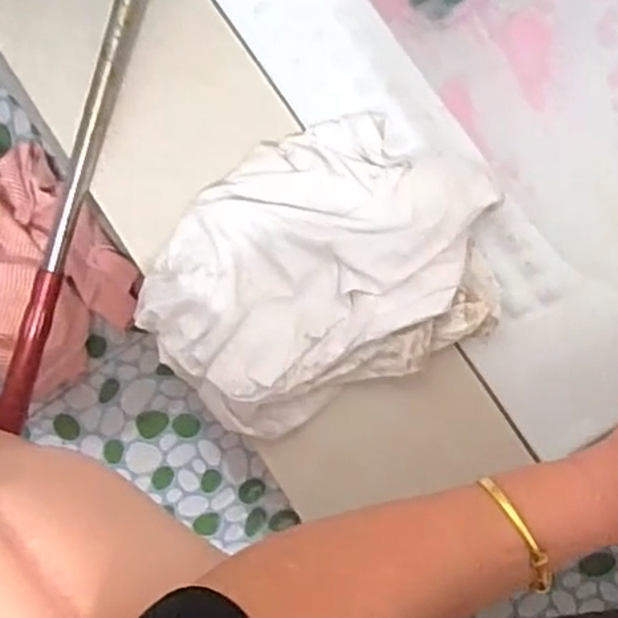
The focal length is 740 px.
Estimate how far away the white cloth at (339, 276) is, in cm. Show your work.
Opposite edges: (163, 361), (486, 169)
Physical size ≈ 29.8 cm
Size in pixels = sqrt((486 - 163)^2 + (361 - 169)^2) = 376 px
Distance from the camera = focal length * physical size / size in pixels = 740 * 29.8 / 376 = 58.6 cm
